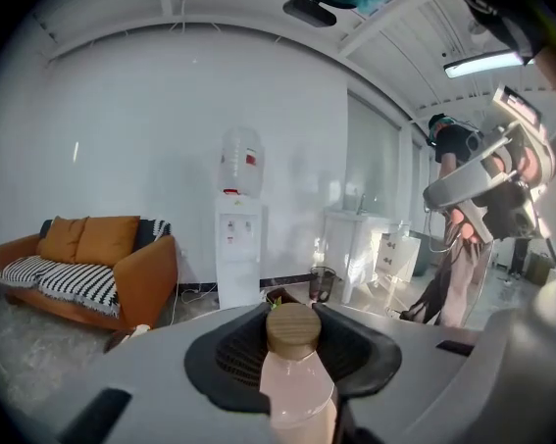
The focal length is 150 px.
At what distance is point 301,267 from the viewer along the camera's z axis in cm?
153.4

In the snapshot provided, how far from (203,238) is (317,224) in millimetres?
1108

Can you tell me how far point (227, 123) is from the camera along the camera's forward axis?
3.745ft

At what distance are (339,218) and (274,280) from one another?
908mm

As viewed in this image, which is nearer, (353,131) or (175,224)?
(175,224)

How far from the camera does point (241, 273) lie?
1.004 meters

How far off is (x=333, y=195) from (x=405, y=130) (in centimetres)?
250.3

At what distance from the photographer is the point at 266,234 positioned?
1.365m

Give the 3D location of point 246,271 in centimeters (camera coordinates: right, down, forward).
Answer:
(-22.7, 35.5, 101.5)

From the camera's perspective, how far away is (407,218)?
7.053 feet

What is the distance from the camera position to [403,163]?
217.2 centimetres

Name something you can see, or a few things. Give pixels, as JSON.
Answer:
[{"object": "round wooden lid", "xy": [293, 325]}, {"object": "container", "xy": [297, 395]}]

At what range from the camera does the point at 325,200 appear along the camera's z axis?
5.025 ft

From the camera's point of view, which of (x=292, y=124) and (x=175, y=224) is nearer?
(x=175, y=224)

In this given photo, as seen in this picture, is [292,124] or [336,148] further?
[336,148]

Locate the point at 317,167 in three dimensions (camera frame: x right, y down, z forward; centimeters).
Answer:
(39.8, -57.4, 145.8)

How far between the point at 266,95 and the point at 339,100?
37.18 inches

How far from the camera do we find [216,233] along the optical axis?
91.7 cm
